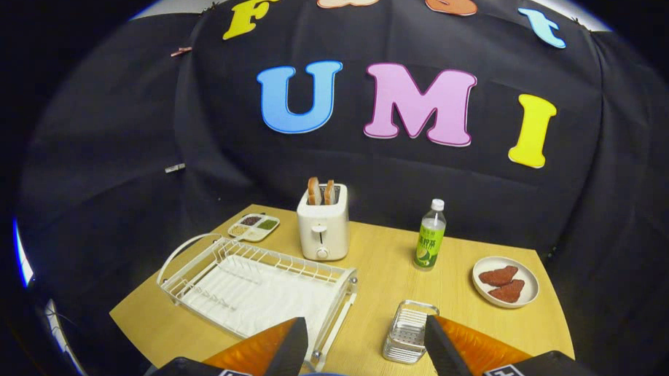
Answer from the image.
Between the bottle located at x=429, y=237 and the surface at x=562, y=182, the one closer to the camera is the bottle located at x=429, y=237.
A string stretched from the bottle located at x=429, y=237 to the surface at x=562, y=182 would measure 681 millimeters.
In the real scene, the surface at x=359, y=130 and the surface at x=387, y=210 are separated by 347 millimeters, point to point.
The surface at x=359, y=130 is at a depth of 798 millimeters.
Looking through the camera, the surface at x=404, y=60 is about 668 millimeters away.
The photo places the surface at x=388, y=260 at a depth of 608 millimeters.
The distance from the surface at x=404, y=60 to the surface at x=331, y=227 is 654 millimeters.
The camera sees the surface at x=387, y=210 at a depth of 867 millimeters.
